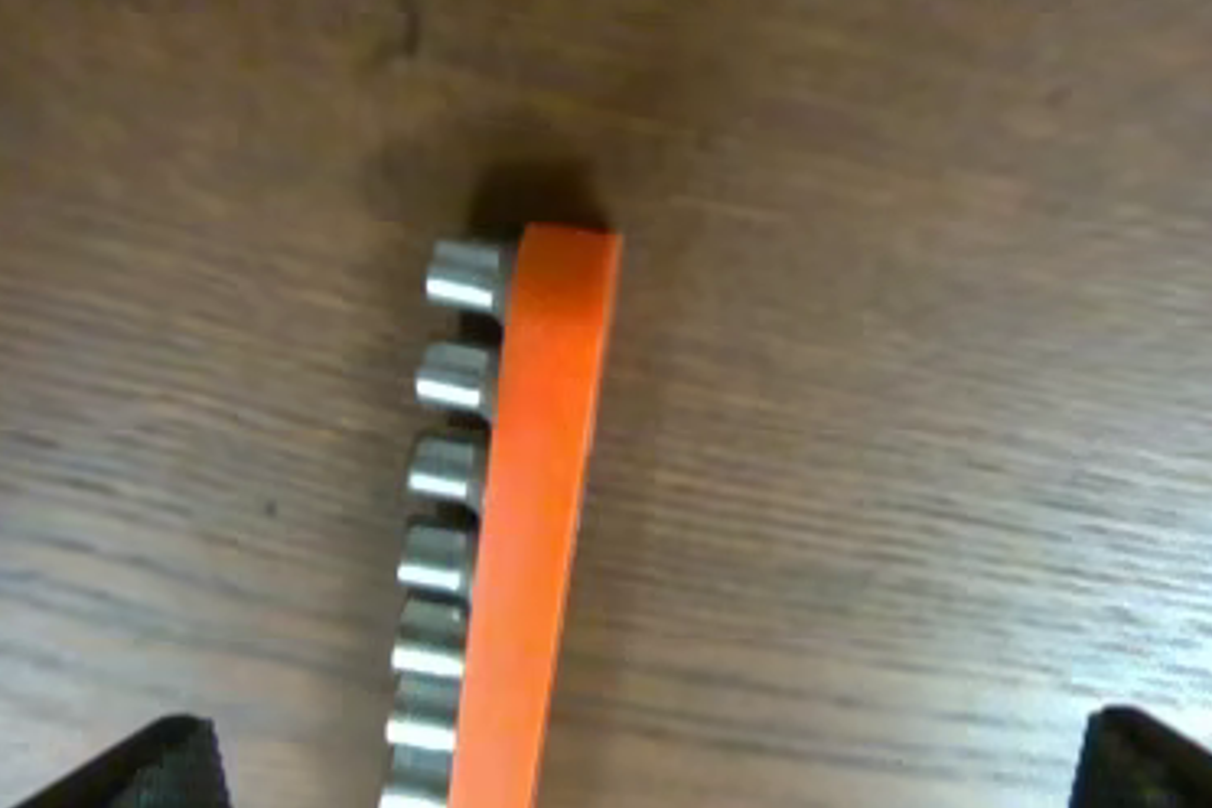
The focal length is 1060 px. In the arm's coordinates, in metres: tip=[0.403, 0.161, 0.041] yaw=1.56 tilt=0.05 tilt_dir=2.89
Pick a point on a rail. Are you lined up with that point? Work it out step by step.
Rail: at (509, 588)
Spot straight below the gripper: (647, 503)
Offset right in the image ≈ -0.016 m
Offset up in the image ≈ -0.001 m
Image right, in the arm's axes = (cos(yaw), sin(yaw)) = (cos(1.56), sin(1.56)) = (0.011, 1.000)
Image up, in the arm's axes = (-sin(yaw), cos(yaw)) = (-1.000, 0.011)
Move = offset right × image right + offset up × image up = -0.016 × (0.011, 1.000) + (-0.001) × (-1.000, 0.011) = (0.001, -0.016) m
Target = tip + move = (0.403, 0.161) + (0.001, -0.016) = (0.404, 0.145) m
Length of the move = √(0.001² + (-0.016)²) = 0.016 m
Lined up (within 0.02 m)? 0.016 < 0.02, so yes
